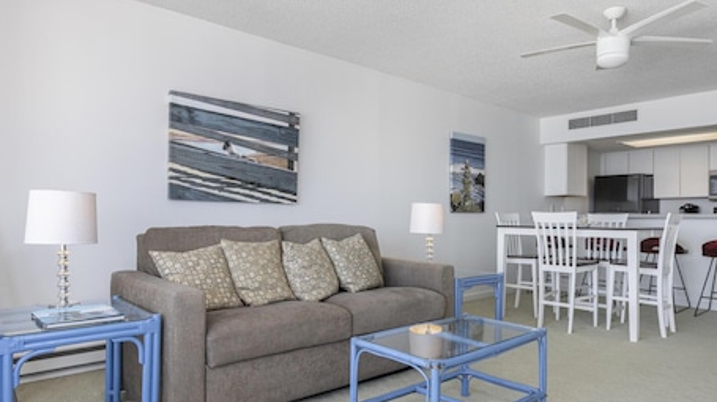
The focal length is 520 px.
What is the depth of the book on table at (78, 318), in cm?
209.6
